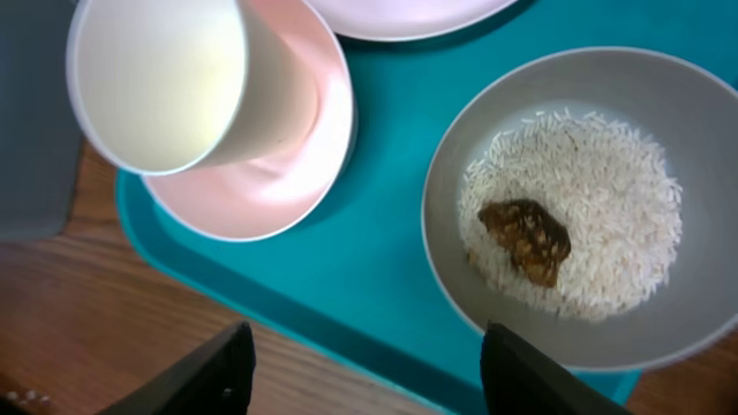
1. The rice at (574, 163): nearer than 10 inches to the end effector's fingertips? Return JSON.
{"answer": true}
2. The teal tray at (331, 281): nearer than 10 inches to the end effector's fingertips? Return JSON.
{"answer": true}
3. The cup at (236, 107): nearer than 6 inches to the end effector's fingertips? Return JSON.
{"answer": true}
